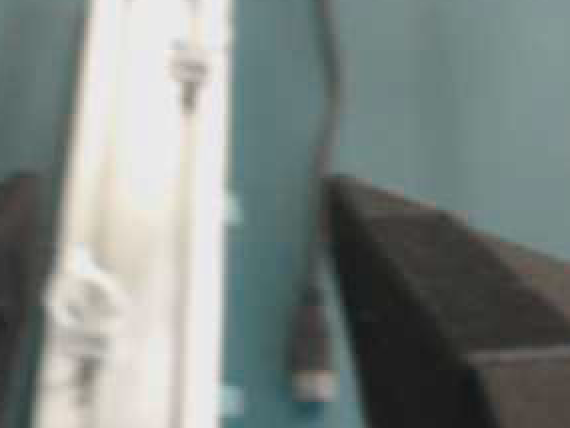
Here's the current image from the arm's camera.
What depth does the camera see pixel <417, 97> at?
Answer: ~58.4 centimeters
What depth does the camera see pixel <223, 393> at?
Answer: ~47.2 centimeters
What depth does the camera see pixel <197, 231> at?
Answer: ~50.5 centimeters
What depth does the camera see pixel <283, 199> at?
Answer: ~53.6 centimeters
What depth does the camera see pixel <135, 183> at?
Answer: ~51.7 centimeters
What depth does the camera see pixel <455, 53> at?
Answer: ~60.5 centimeters
